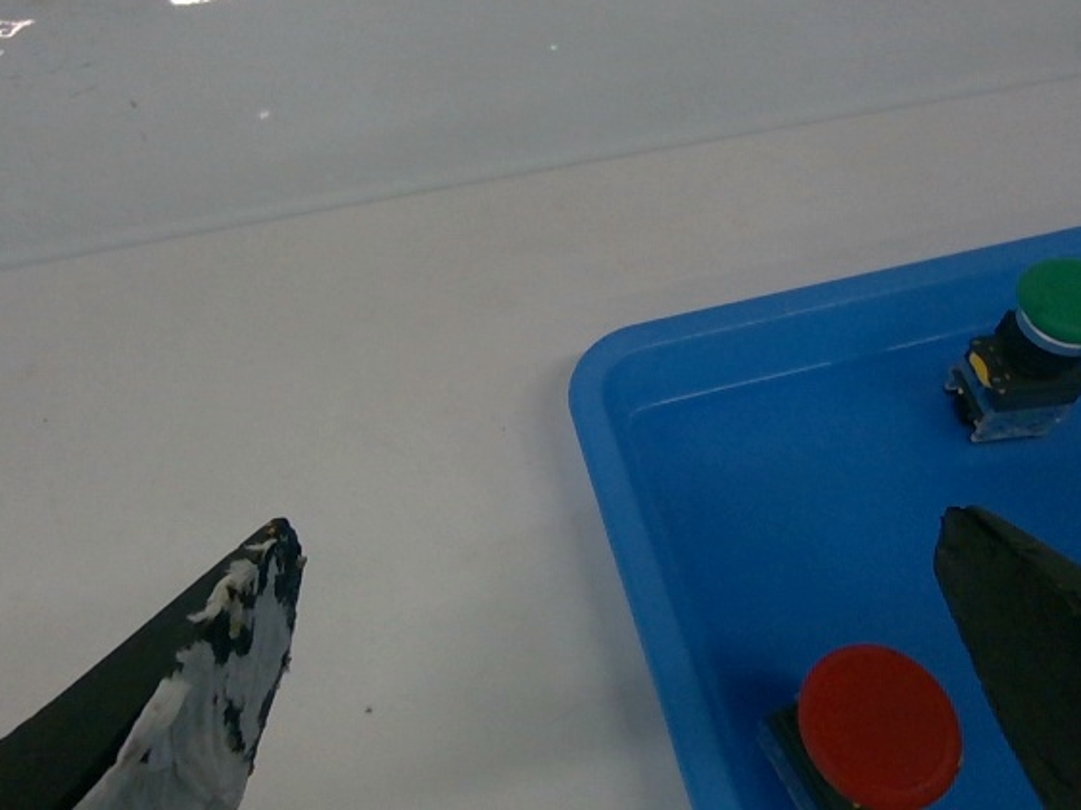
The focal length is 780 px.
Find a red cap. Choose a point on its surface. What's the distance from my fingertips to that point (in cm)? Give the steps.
Where the fingertips would meet: pixel (626, 548), depth: about 10.0 cm
Red cap: pixel (880, 726), depth: about 18.7 cm
Ahead = object depth - fingertip depth = 18.7 - 10.0 = 8.7 cm
Right of the fingertips: about 6.8 cm
Down from the fingertips: about 6.3 cm
Straight-line distance = sqrt(ahead^2 + right^2 + down^2) = sqrt(8.7^2 + 6.8^2 + 6.3^2) = 12.7 cm
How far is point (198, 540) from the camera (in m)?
0.31
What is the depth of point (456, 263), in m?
0.40
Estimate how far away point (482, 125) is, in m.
0.45
